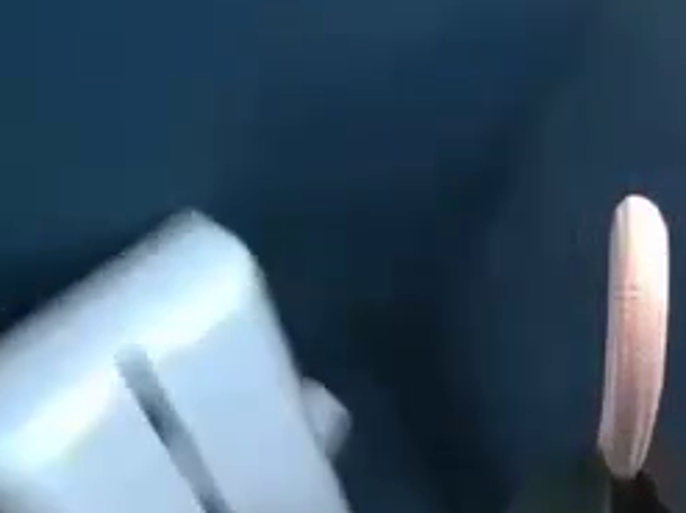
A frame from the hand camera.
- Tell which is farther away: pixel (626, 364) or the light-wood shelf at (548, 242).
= No light-wood shelf in view
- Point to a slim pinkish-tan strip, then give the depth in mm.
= (637, 325), 87 mm
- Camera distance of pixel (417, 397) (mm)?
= 402
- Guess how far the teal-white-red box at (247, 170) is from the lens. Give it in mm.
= Teal-white-red box not found
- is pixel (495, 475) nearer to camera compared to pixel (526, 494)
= No
